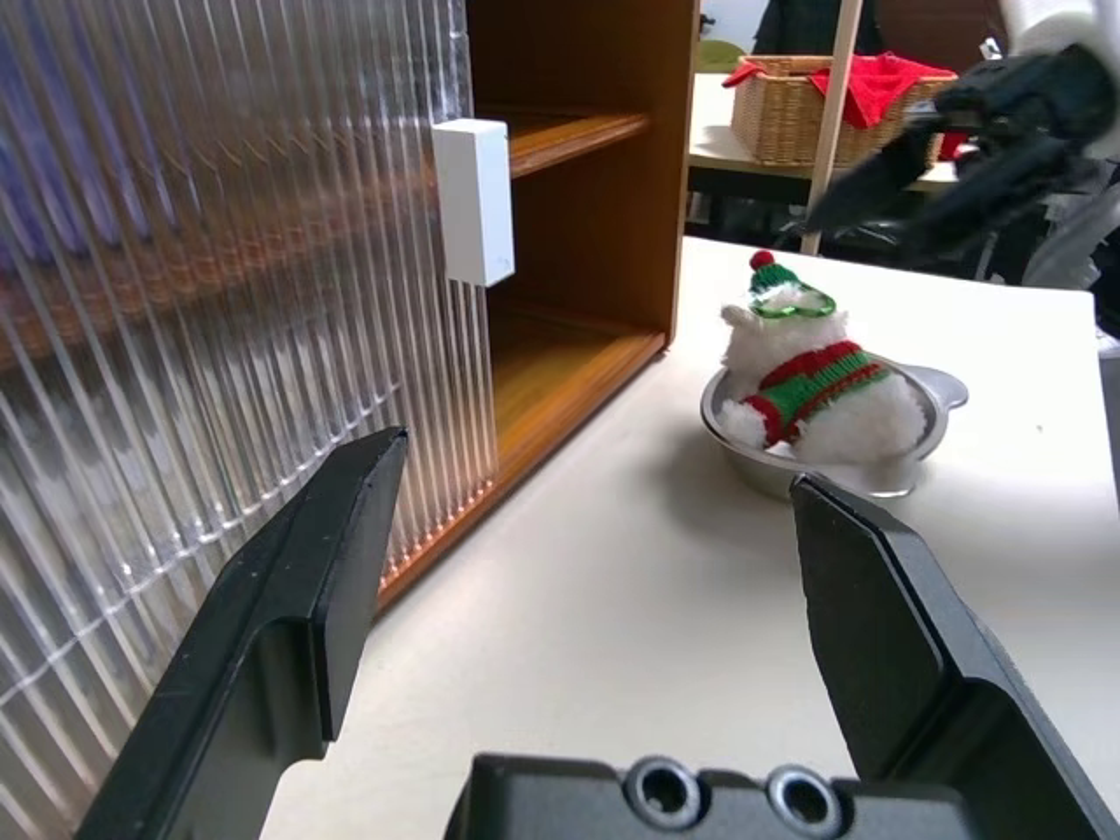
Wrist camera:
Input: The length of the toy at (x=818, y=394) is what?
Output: 10.4 centimeters.
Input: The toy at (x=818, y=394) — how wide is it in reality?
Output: 7.1 centimeters.
